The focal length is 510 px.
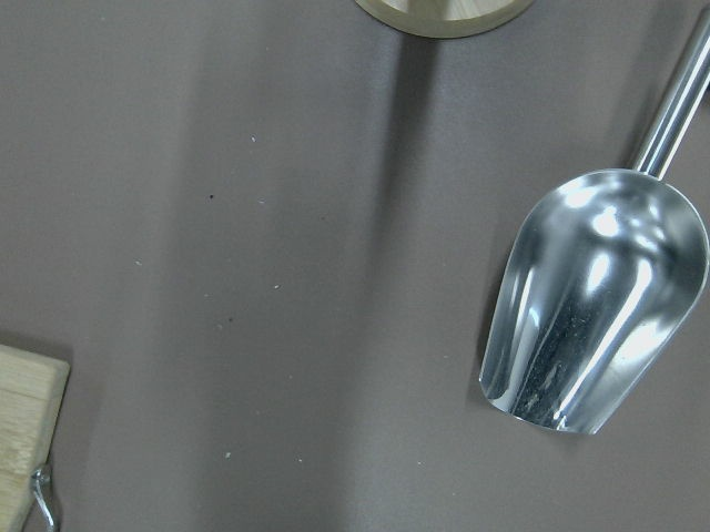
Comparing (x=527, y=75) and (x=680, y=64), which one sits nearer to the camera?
(x=680, y=64)

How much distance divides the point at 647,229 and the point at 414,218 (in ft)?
0.414

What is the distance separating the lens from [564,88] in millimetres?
316

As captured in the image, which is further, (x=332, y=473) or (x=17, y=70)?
(x=17, y=70)

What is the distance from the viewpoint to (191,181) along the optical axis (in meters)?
0.319

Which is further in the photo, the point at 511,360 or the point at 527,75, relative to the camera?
the point at 527,75

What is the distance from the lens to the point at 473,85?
0.318m

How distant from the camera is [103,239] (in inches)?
12.54

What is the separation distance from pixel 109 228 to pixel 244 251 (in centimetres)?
8.6

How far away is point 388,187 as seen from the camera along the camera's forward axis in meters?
0.315

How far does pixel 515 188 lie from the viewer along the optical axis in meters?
0.314

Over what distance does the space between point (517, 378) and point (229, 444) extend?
175 mm

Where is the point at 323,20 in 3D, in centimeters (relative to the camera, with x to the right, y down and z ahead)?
(-2.1, -15.4, 32.3)

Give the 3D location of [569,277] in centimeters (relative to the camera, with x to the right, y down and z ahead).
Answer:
(11.8, 0.7, 28.3)

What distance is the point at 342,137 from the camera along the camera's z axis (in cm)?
31.8

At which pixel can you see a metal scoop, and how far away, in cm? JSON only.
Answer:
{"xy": [594, 299], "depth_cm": 28.1}

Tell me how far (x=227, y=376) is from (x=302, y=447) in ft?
0.203

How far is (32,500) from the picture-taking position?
30.0 cm
